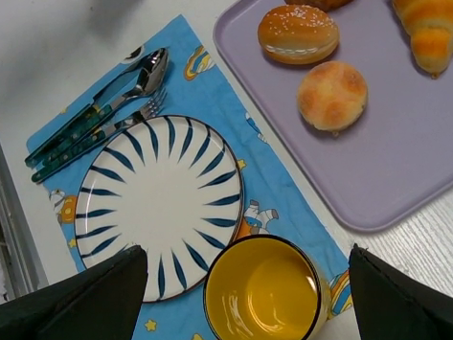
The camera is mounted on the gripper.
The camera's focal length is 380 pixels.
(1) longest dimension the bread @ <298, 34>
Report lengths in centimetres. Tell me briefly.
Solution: The longest measurement of the bread @ <298, 34> is around 8.1 cm.
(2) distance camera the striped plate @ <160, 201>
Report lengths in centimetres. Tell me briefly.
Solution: The striped plate @ <160, 201> lies at roughly 40.3 cm from the camera.
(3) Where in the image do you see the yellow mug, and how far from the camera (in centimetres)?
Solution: <263, 297>, 33.8 cm
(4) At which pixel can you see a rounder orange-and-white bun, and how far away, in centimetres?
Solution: <332, 95>, 33.7 cm
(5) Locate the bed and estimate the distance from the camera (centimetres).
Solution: The camera can't see the bed from here.
